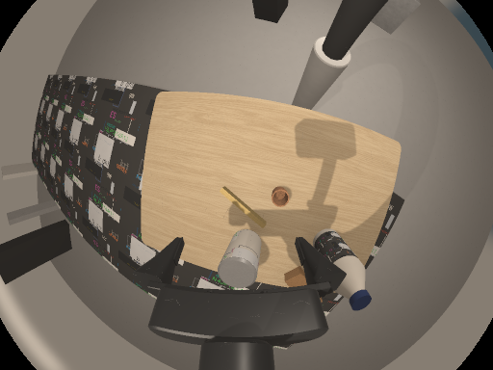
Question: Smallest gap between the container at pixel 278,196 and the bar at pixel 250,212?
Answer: ~4.7 centimetres

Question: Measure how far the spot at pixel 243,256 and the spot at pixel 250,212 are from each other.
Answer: ~10.2 centimetres

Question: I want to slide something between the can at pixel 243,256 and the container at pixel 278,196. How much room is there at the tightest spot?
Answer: ~8.2 centimetres

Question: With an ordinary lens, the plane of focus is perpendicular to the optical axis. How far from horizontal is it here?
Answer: ~12 deg

